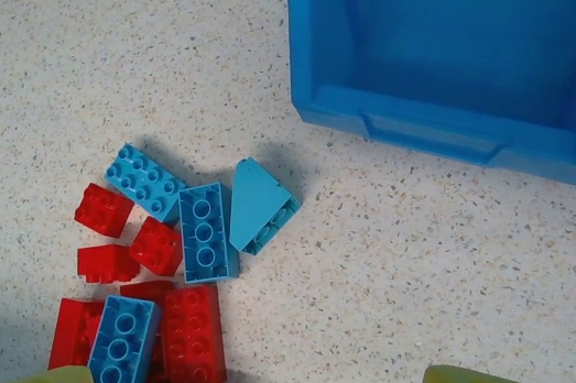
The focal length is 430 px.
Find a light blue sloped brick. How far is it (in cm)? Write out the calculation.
Position in the image: (260, 206)
Edges: (230, 227), (275, 178)
Apparent span = √((275 − 230)² + (227 − 178)²) = 67 px
Actual span ≈ 4.1 cm
Distance from the camera = focal length × actual span / apparent span = 430 × 4.1 / 67 = 26.3 cm
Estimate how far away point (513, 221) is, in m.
0.246
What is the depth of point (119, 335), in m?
0.272
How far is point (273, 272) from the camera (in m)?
0.288
